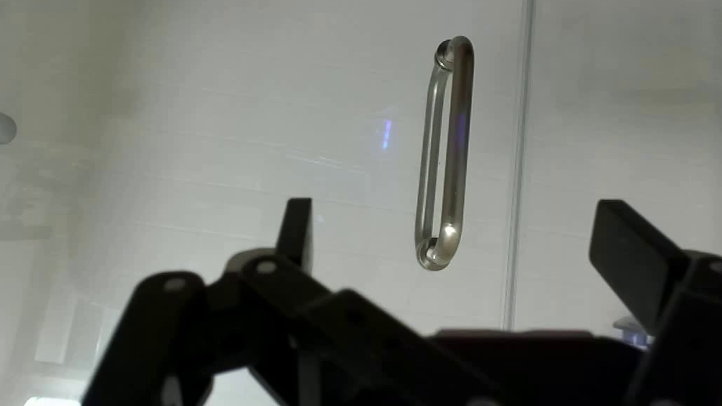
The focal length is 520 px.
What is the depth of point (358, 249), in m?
1.13
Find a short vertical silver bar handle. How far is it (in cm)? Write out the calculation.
Pixel: (460, 135)
Endpoints: (435, 270), (452, 37)
Apparent size = √((452 − 435)² + (270 − 37)²) = 234 px
Actual size ≈ 22.4 cm
Depth = focal length × actual size / apparent size = 520 × 22.4 / 234 = 49.8 cm
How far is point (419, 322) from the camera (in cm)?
111.5
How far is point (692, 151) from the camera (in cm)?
117.9
